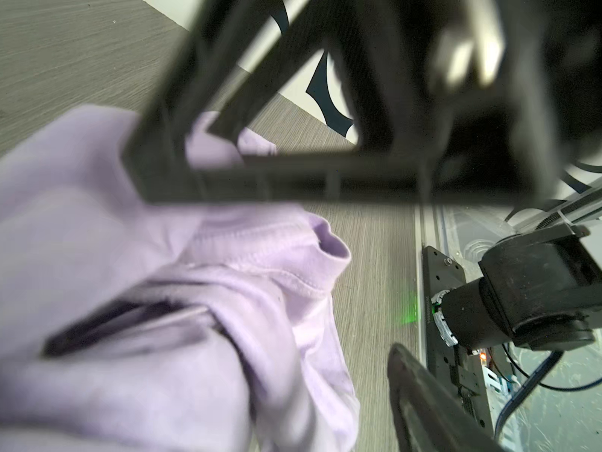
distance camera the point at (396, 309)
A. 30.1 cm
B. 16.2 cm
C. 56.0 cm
A
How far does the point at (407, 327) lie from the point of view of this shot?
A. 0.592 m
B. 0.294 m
B
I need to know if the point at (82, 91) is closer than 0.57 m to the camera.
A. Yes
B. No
A
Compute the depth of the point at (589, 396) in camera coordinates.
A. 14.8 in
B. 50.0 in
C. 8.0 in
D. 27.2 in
A
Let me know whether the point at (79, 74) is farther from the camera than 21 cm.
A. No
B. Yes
B
